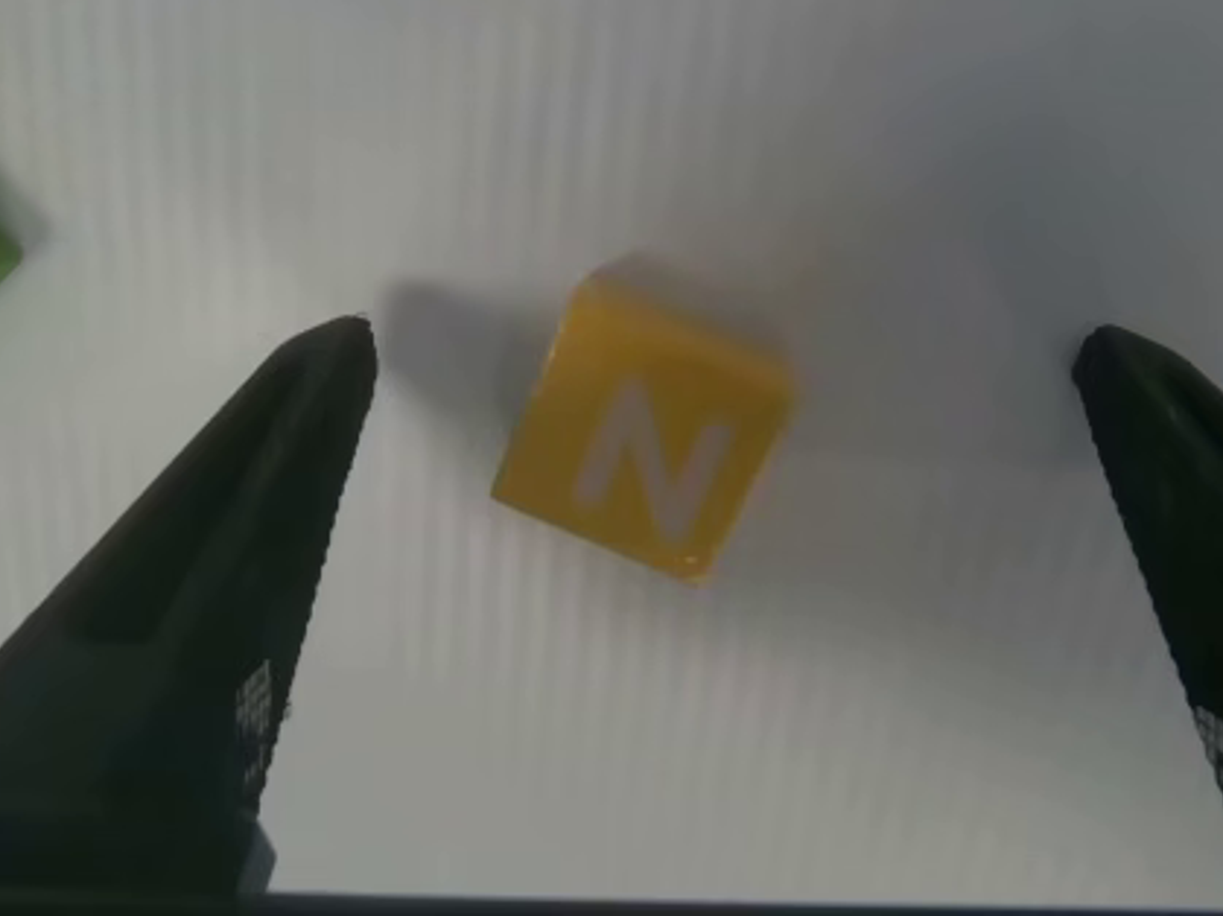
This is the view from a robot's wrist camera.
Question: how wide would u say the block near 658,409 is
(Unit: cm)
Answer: ~2.9 centimetres.

